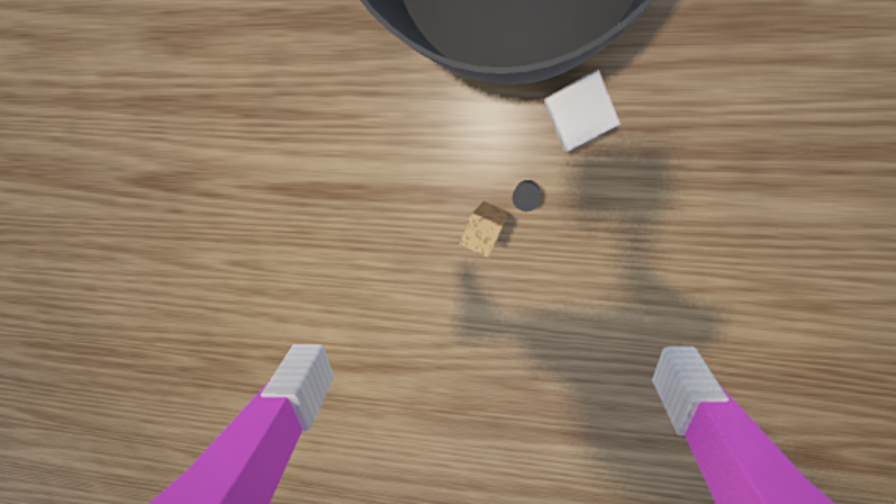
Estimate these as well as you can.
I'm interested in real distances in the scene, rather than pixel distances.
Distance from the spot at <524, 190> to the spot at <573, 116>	0.049 m
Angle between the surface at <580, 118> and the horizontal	0 deg
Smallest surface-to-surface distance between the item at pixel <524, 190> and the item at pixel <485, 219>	0.010 m
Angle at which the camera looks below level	69 deg
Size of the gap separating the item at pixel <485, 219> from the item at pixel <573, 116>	0.054 m
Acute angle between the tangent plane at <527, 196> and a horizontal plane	1 deg
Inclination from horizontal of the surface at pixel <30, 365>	0 deg
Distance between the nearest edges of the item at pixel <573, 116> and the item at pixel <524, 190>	0.027 m
